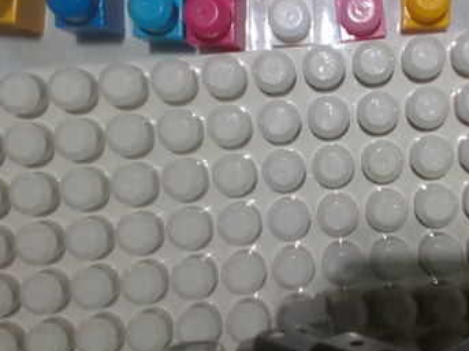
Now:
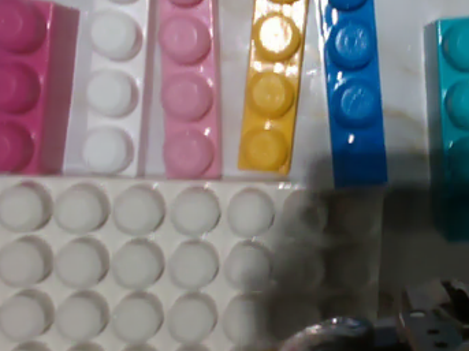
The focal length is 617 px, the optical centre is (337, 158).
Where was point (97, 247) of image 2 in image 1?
[291, 107]
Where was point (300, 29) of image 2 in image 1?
out of view
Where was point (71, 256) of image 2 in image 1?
[270, 115]
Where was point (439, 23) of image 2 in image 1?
out of view
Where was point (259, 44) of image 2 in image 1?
out of view
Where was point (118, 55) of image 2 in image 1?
out of view
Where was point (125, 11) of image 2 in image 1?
out of view
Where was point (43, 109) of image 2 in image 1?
out of view
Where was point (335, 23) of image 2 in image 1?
out of view
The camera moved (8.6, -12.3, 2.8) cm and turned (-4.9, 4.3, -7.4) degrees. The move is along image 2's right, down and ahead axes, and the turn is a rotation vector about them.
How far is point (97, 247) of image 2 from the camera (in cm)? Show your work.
Match in image 1: (291, 107)
Lens distortion: small
With the camera's turn undone = (291, 107) rotated by (4.9, -4.3, 7.4) degrees = (254, 44)
Parallax in y = 44 - 247 = -203 px
Pixels from centre = 44 - 158 = -114 px
Depth = (focal length * move down - pixels from centre * move ahead) / parallax = (617 * (-12.3) - (-114) * 2.8) / (-203) = (-7589.1 - (-319.2)) / (-203) = -7269.9 / (-203) = 35.8 cm
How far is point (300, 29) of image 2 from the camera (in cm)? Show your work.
Match in image 1: out of view, so can't triangulate
Estimated depth ~ 36.2 cm
